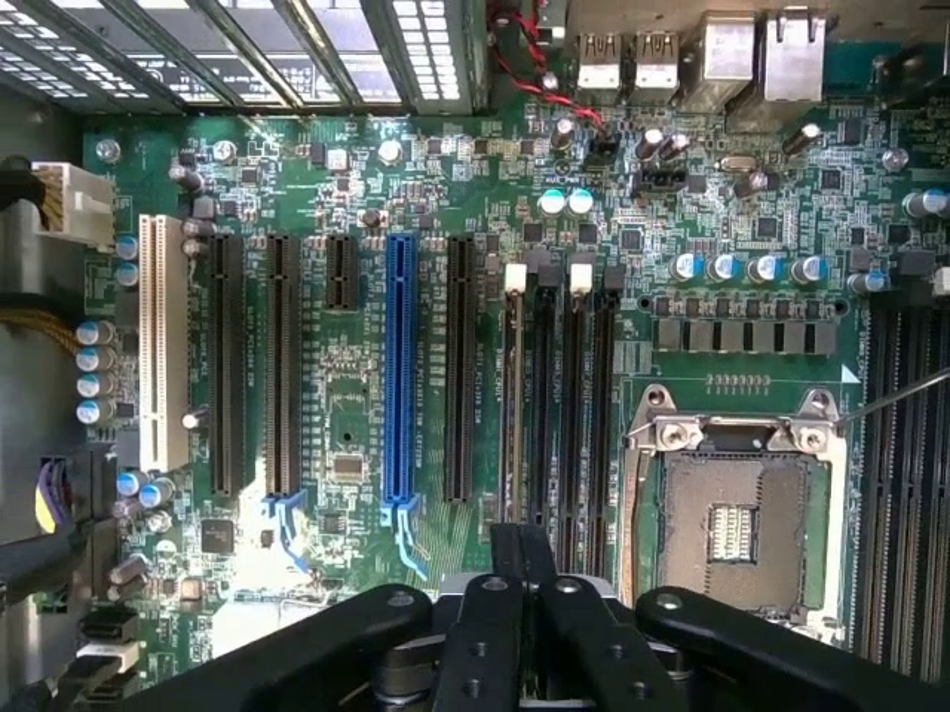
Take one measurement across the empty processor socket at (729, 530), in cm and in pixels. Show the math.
Real size: about 4.8 cm
Edge pixels: (663, 528), (803, 534)
Apparent size = sqrt((803 - 663)^2 + (534 - 528)^2) = 140 px
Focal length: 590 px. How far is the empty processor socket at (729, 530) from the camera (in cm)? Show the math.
Depth = focal length * real size / apparent size = 590 * 4.8 / 140 = 20.2 cm
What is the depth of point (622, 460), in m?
0.20
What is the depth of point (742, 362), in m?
0.20
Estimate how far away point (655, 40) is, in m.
0.18
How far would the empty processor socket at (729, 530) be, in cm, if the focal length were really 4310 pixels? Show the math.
Depth = focal length * real size / apparent size = 4310 * 4.8 / 140 = 147.8 cm
